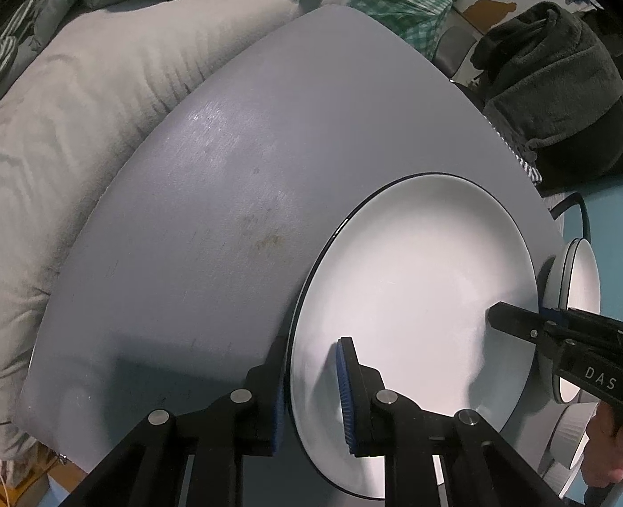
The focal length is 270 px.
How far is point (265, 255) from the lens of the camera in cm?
11.9

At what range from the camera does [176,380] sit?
10.1cm

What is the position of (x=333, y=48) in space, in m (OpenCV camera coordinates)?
(0.014, -0.136, 0.142)

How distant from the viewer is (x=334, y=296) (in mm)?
112

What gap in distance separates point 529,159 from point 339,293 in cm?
75.6

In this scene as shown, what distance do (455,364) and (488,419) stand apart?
0.172 ft

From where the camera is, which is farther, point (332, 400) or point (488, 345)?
point (488, 345)

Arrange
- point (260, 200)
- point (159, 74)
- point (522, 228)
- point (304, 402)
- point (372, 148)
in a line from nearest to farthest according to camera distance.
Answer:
1. point (304, 402)
2. point (260, 200)
3. point (372, 148)
4. point (522, 228)
5. point (159, 74)

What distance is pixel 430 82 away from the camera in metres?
0.168

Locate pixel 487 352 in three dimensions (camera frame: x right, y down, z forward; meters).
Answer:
(0.117, 0.063, 0.144)

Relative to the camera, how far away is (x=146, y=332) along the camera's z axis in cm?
9.9

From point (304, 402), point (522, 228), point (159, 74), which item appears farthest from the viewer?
point (159, 74)

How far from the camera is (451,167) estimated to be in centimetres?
16.2

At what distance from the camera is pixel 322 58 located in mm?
138

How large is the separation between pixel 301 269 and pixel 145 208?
0.077 m

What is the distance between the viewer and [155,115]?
37.1cm

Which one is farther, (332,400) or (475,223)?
(475,223)

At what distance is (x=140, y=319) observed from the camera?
0.099 meters

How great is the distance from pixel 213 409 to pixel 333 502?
0.126 metres

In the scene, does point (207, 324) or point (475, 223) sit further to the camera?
point (475, 223)

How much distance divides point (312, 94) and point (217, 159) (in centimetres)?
6.5

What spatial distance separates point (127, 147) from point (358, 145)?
412 millimetres

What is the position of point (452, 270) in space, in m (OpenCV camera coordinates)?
(0.081, 0.009, 0.140)
